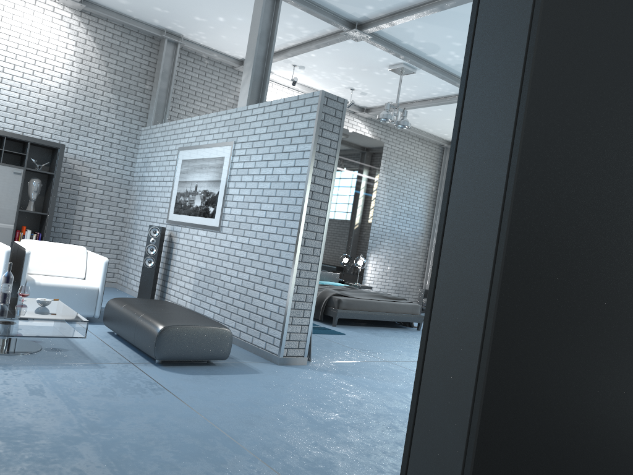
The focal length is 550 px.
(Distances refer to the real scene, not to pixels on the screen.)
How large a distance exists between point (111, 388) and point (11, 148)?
509 cm

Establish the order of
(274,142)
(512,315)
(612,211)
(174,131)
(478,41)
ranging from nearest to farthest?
(512,315), (478,41), (612,211), (274,142), (174,131)

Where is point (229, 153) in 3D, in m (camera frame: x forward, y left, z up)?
(6.12, 0.97, 0.94)

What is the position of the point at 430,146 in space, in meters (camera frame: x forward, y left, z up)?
(12.58, -2.62, 2.09)

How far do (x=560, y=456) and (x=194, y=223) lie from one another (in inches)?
247

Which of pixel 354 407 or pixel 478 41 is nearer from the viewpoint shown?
pixel 478 41

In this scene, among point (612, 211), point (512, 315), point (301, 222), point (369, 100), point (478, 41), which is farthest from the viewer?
point (369, 100)

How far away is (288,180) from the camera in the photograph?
5.17 m

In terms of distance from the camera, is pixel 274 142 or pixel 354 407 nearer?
pixel 354 407

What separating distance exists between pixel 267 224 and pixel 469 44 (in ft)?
16.0

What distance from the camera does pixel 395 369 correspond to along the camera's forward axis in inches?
218

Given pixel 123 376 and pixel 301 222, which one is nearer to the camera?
pixel 123 376

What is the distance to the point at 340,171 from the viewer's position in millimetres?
10802

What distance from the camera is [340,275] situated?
1103 centimetres

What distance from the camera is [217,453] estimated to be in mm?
2723

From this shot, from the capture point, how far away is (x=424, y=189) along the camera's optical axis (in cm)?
1258

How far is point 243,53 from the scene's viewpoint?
8.84m

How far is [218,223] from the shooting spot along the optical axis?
6.10m

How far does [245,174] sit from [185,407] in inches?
118

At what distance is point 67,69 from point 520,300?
8.54 metres

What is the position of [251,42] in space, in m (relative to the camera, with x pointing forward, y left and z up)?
(6.17, 0.73, 2.20)

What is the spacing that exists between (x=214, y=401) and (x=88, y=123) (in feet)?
19.2

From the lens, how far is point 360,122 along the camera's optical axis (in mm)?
11212
